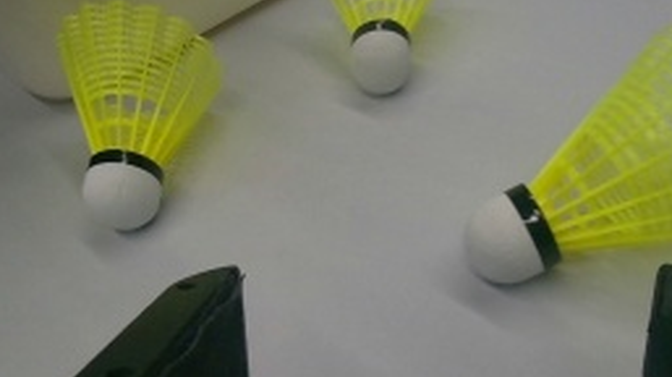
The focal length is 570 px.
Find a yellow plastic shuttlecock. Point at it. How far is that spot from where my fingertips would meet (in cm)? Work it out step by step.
Where the fingertips would meet: pixel (441, 294), depth ≈ 11.2 cm
Yellow plastic shuttlecock: pixel (142, 66), depth ≈ 21.2 cm
Forward = object depth - fingertip depth = 21.2 - 11.2 = 10.0 cm
Right of the fingertips ≈ -10.4 cm
Down from the fingertips ≈ -8.0 cm
Distance = √(forward² + right² + down²) = √(10.0² + (-10.4)² + (-8.0)²) = 16.5 cm
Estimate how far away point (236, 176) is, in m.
0.230
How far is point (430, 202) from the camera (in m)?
0.205
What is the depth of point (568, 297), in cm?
17.1
